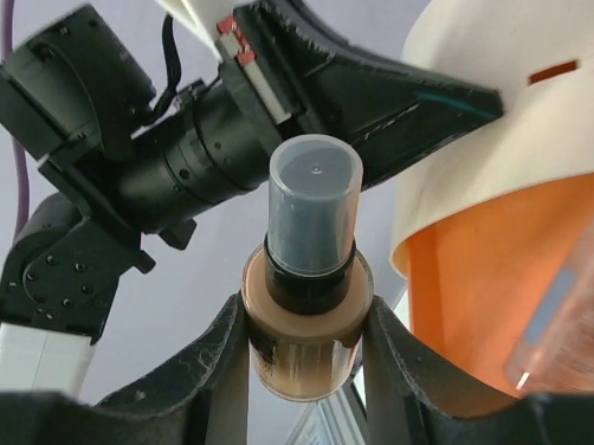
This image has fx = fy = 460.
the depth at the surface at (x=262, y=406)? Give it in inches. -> approx. 31.4 inches
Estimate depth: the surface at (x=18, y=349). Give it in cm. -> approx. 26.5 centimetres
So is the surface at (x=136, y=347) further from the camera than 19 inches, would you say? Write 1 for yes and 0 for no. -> 1
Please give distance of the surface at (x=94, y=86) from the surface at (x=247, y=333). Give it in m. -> approx. 0.164 metres
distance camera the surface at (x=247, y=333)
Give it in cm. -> approx. 12.4 centimetres
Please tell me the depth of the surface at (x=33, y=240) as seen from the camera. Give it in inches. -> approx. 9.6 inches
